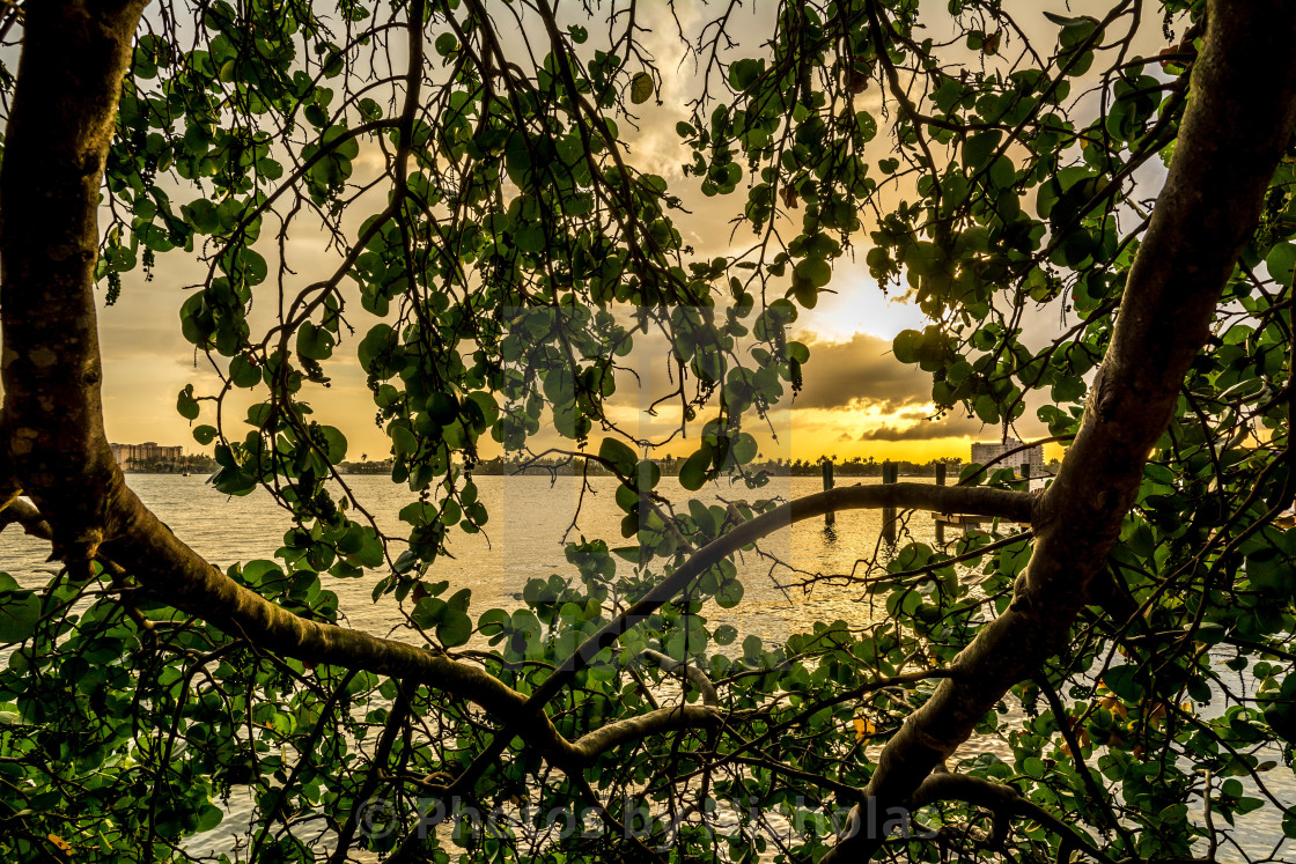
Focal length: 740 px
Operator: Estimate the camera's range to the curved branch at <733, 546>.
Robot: approx. 1.57 metres
